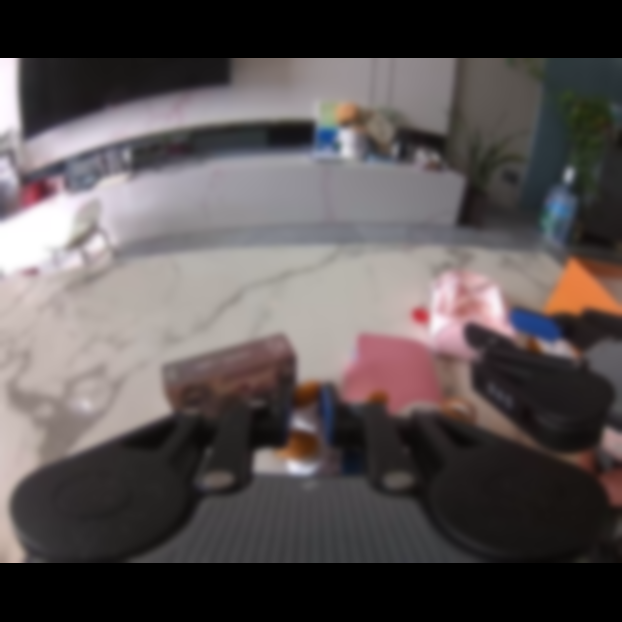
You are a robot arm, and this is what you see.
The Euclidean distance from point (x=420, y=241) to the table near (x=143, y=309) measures 1.35 m.
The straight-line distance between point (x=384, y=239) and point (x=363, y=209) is 0.20 m.
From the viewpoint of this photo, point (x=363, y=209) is 1.46 m away.
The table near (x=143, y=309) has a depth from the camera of 0.31 m.
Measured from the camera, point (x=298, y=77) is 1.20 m away.
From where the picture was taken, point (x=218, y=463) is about 0.06 m away.
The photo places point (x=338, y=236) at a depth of 1.39 m.
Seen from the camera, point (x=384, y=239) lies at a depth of 1.40 m.
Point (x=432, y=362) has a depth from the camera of 0.25 m.
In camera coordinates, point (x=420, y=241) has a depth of 1.41 m.
